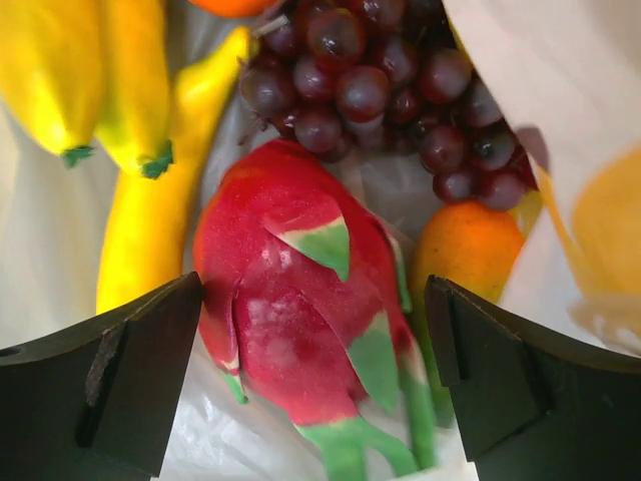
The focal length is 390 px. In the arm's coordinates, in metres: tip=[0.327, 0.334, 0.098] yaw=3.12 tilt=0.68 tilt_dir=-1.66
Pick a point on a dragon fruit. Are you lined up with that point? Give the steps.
Dragon fruit: pixel (303, 328)
Going straight down, the gripper lands at: (314, 287)
Gap right in the image ≈ -0.004 m
Gap up in the image ≈ -0.014 m
Image right, in the arm's axes = (cos(yaw), sin(yaw)) = (cos(3.12), sin(3.12)) = (-1.000, 0.022)
Image up, in the arm's axes = (-sin(yaw), cos(yaw)) = (-0.022, -1.000)
Move = gap right × image right + gap up × image up = -0.004 × (-1.000, 0.022) + (-0.014) × (-0.022, -1.000) = (0.004, 0.014) m
Goal = tip + move = (0.327, 0.334) + (0.004, 0.014) = (0.331, 0.348) m
Distance to move = √(0.004² + 0.014²) = 0.015 m
Lined up (within 0.02 m)? 0.015 < 0.02, so yes
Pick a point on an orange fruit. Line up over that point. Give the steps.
Orange fruit: pixel (471, 243)
Going straight down, the gripper lands at: (314, 287)
Gap right in the image ≈ 0.078 m
Gap up in the image ≈ 0.009 m
Image right, in the arm's axes = (cos(yaw), sin(yaw)) = (cos(3.12), sin(3.12)) = (-1.000, 0.022)
Image up, in the arm's axes = (-sin(yaw), cos(yaw)) = (-0.022, -1.000)
Move = gap right × image right + gap up × image up = 0.078 × (-1.000, 0.022) + 0.009 × (-0.022, -1.000) = (-0.078, -0.007) m
Goal = tip + move = (0.327, 0.334) + (-0.078, -0.007) = (0.249, 0.327) m
Distance to move = √((-0.078)² + (-0.007)²) = 0.078 m
Lined up before the move (within 0.02 m)? 0.078 ≥ 0.02, so no
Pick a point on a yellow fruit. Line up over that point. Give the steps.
Yellow fruit: pixel (143, 248)
Going straight down, the gripper lands at: (314, 287)
Gap right in the image ≈ -0.078 m
Gap up in the image ≈ 0.006 m
Image right, in the arm's axes = (cos(yaw), sin(yaw)) = (cos(3.12), sin(3.12)) = (-1.000, 0.022)
Image up, in the arm's axes = (-sin(yaw), cos(yaw)) = (-0.022, -1.000)
Move = gap right × image right + gap up × image up = -0.078 × (-1.000, 0.022) + 0.006 × (-0.022, -1.000) = (0.078, -0.008) m
Goal = tip + move = (0.327, 0.334) + (0.078, -0.008) = (0.405, 0.326) m
Distance to move = √(0.078² + (-0.008)²) = 0.078 m
Lined up before the move (within 0.02 m)? 0.078 ≥ 0.02, so no
